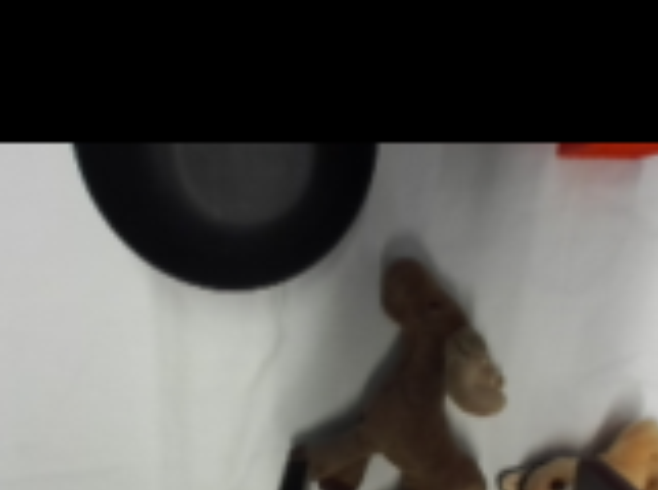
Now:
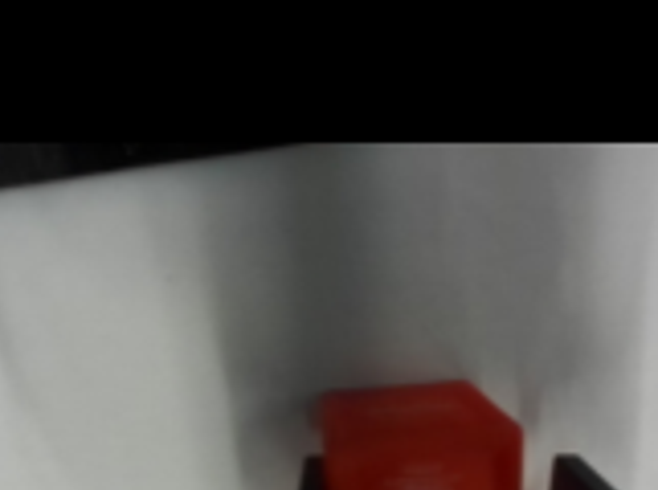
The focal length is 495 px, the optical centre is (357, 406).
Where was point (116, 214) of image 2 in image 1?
out of view
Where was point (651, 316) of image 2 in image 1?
out of view
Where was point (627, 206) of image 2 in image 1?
out of view
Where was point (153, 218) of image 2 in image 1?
out of view
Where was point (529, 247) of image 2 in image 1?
out of view
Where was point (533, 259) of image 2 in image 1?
out of view
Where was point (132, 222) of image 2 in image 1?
out of view
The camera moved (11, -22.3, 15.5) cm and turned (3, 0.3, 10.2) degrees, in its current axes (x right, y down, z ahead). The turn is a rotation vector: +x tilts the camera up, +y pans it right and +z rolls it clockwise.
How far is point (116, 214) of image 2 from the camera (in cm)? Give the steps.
Same point in image 1: out of view, so can't triangulate
Depth by eye ≈ 15.9 cm
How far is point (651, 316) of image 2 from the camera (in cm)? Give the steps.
Same point in image 1: out of view, so can't triangulate
Depth by eye ≈ 17.4 cm
